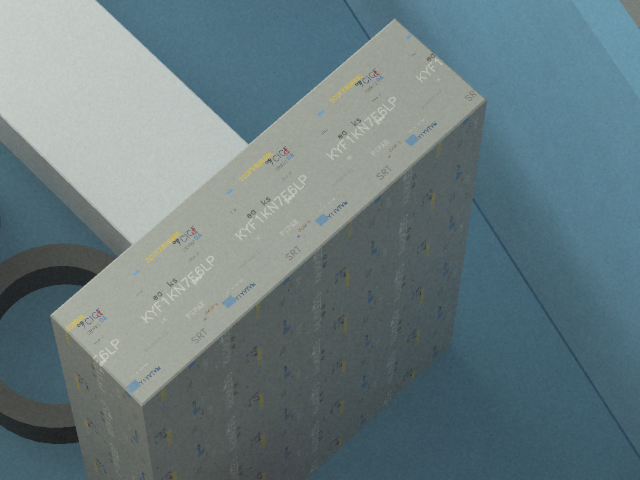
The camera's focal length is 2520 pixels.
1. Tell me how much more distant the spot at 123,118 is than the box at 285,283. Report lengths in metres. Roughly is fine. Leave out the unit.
0.3
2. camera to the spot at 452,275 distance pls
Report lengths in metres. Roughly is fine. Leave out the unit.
1.2
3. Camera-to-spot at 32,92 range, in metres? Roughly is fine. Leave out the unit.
1.3
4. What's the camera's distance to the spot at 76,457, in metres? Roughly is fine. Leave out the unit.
1.3
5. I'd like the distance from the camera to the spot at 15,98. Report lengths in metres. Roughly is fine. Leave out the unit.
1.3
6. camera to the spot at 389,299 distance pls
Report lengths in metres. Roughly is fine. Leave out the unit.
1.2
